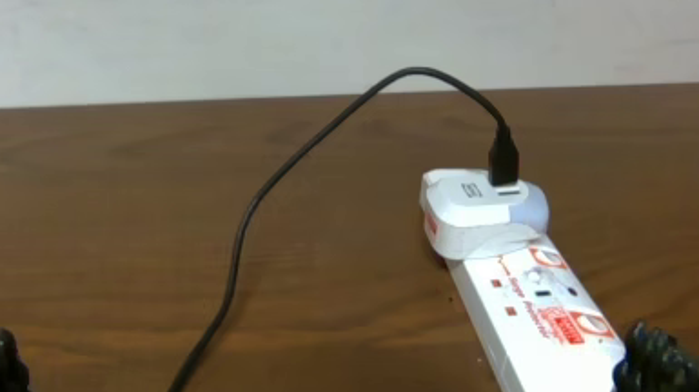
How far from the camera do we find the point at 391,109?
0.59 metres

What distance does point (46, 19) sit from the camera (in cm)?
54.2

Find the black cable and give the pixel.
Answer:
[229,289]

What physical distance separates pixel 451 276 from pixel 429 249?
30mm

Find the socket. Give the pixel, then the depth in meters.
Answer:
[536, 323], 0.307 meters

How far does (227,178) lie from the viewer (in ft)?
1.55

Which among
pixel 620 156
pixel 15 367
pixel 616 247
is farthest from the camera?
pixel 620 156

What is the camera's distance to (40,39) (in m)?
0.55

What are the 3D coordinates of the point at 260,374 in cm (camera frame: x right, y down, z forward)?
(-4.7, 9.3, 30.6)

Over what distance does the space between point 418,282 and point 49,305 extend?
0.735ft

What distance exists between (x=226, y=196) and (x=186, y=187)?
3.8cm

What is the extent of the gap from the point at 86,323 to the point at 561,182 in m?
0.36

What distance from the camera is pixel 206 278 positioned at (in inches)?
14.53

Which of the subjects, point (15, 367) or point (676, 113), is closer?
point (15, 367)

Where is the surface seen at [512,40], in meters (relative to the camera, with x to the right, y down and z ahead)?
(0.167, -0.160, 0.616)

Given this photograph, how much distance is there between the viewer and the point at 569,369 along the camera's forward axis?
0.28 metres

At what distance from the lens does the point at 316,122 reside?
0.56 meters

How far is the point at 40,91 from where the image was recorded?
22.74 inches

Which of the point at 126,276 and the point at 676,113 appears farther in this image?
the point at 676,113
